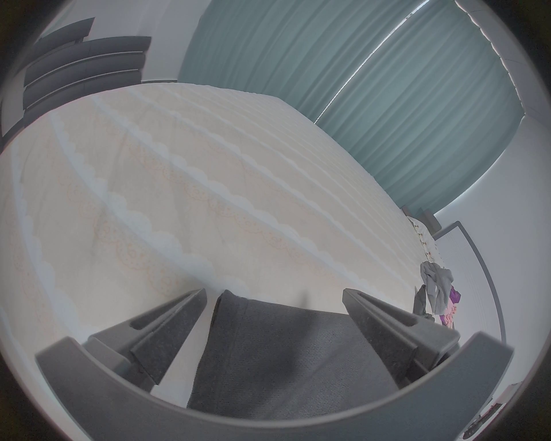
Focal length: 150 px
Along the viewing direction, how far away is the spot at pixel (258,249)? 13.0 centimeters.
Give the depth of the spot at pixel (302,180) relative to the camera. 25.3 centimeters.
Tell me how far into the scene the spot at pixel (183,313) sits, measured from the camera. 6.1 centimeters.
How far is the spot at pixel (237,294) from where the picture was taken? 9.9 centimeters.
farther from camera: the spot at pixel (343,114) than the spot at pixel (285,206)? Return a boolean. True
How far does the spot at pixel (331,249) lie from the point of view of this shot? 19.0 centimeters.
